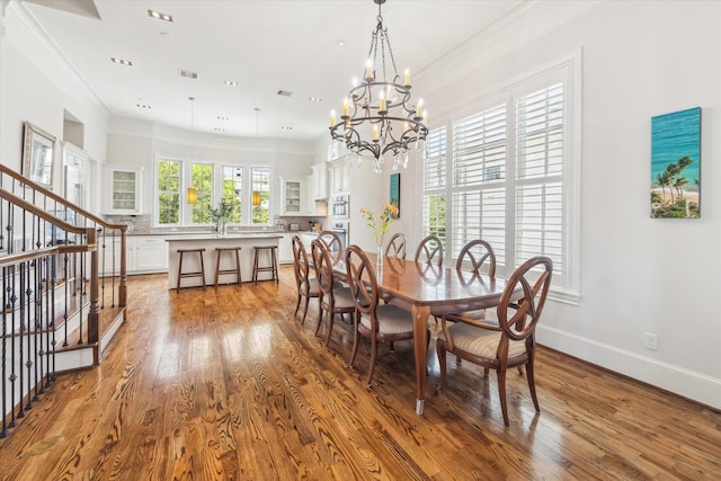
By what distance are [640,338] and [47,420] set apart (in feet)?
13.9

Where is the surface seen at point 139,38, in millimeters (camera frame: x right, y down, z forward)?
(-2708, -2467, 4027)

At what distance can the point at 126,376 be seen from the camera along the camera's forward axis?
2635 millimetres

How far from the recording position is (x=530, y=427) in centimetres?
201

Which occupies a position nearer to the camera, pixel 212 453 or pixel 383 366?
pixel 212 453

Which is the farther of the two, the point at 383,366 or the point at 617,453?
the point at 383,366

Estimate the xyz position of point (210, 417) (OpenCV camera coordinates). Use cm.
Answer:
(-96, 113, 211)

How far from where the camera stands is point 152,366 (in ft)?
9.27

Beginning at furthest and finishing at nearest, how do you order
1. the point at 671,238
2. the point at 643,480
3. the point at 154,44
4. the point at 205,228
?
the point at 205,228, the point at 154,44, the point at 671,238, the point at 643,480

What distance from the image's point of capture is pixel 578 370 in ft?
9.28

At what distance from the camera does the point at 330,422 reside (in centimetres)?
205

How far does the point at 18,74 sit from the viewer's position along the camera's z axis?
3.65 metres

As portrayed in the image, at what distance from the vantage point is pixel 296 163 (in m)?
9.19

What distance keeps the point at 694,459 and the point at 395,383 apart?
1707 mm

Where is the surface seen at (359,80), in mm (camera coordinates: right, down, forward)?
(-9, -2515, 5176)

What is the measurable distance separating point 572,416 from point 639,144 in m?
2.13

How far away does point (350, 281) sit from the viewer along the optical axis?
273 centimetres

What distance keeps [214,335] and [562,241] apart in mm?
3699

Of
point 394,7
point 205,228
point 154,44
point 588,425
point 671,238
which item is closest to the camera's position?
point 588,425

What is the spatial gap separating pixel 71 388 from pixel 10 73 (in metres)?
3.44

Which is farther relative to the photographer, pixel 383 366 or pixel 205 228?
pixel 205 228

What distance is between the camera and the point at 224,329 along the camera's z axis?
3766 millimetres

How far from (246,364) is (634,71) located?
4.04m
